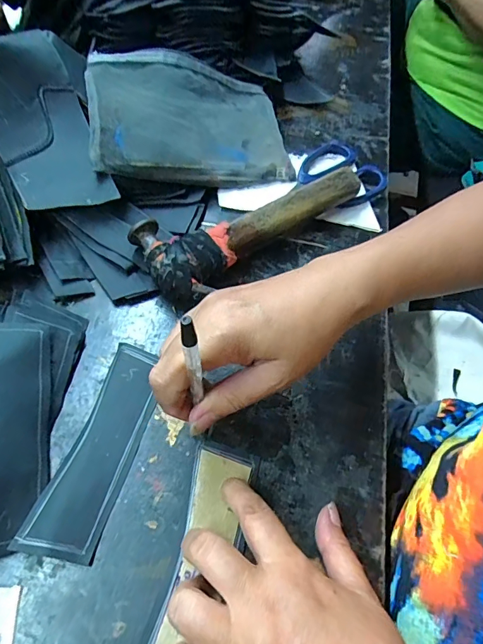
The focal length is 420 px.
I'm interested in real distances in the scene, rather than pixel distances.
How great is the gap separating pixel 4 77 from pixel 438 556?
48.4 cm

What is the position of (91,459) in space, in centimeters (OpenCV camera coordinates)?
(-10.5, 9.7, 29.6)

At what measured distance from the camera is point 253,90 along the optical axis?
0.474 meters

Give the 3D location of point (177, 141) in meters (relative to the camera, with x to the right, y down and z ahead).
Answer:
(-0.062, -0.177, 0.413)

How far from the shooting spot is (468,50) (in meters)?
0.712

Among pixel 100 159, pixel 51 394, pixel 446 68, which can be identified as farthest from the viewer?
pixel 446 68

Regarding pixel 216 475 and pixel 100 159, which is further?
pixel 100 159

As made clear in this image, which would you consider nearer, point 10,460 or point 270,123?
point 10,460

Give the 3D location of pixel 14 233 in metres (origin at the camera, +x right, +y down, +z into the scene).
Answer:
(-0.190, -0.075, 0.354)

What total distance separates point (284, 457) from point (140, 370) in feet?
0.422

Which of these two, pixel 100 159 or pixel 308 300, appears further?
pixel 100 159

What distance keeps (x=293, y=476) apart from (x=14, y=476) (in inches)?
7.34

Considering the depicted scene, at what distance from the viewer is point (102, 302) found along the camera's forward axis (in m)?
0.370

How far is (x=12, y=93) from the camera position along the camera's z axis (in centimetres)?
37.2

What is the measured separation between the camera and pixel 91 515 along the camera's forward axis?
278mm

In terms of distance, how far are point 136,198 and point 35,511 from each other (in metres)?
0.280

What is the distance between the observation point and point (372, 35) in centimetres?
63.2

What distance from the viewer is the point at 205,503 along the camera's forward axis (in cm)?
28.5

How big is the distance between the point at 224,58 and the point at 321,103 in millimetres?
131

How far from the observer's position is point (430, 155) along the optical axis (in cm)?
78.7

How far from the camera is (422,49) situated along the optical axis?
76.8 cm

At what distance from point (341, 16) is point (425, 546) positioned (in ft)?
2.459

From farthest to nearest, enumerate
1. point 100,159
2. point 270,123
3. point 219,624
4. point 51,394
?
point 270,123
point 100,159
point 51,394
point 219,624
